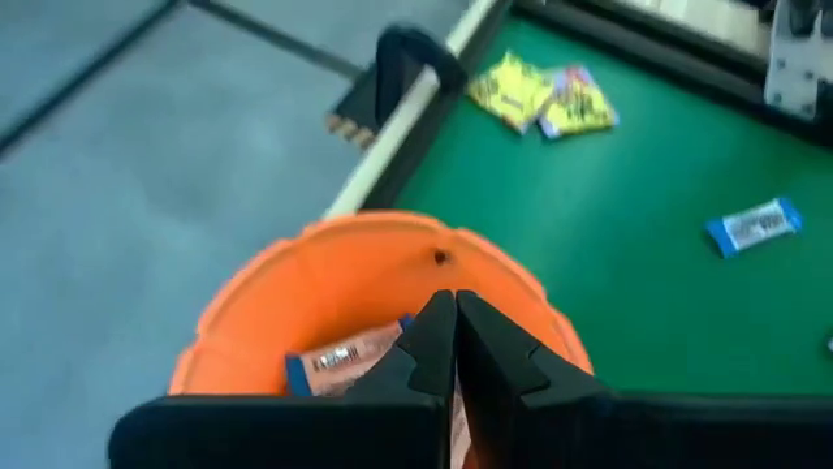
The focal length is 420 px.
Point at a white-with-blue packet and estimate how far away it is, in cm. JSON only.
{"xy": [745, 228], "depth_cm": 37.9}
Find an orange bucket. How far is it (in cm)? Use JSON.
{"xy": [333, 282], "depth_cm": 24.2}
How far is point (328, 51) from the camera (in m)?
1.58
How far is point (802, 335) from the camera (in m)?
0.35
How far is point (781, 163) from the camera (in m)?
0.42
